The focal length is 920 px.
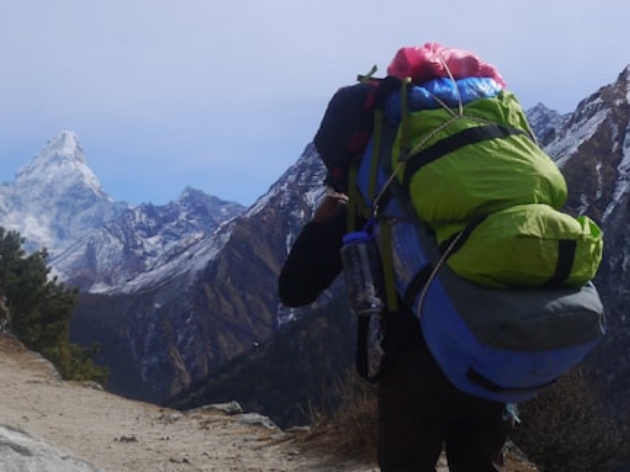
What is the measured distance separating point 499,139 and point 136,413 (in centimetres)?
1120

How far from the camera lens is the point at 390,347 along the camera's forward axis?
3368mm

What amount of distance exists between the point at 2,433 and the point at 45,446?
9.3 inches

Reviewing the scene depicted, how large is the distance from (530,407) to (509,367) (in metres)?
9.57

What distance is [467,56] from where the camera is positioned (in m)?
3.70

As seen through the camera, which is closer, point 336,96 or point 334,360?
point 336,96

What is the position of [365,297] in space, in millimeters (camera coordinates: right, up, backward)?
(170, -215, -3344)

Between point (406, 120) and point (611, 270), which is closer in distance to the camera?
point (406, 120)

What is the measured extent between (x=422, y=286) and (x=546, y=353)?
447 mm

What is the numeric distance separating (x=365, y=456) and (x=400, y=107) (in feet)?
18.2

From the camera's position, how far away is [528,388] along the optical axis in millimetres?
3151

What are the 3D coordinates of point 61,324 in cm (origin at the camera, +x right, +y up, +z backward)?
(-758, -264, -2703)

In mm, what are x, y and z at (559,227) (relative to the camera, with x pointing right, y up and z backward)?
(790, 34, -3138)

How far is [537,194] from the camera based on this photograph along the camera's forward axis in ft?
10.6

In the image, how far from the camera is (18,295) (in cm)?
2614

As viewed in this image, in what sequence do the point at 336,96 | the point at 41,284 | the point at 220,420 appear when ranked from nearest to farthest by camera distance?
1. the point at 336,96
2. the point at 220,420
3. the point at 41,284

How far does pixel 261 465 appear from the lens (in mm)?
8858

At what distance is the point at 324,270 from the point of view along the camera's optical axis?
3.65 meters

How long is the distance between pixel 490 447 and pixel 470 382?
398 mm

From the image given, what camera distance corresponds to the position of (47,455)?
444 cm

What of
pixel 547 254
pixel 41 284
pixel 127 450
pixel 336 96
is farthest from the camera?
pixel 41 284

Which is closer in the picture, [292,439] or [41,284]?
[292,439]

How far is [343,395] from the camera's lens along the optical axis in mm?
9684
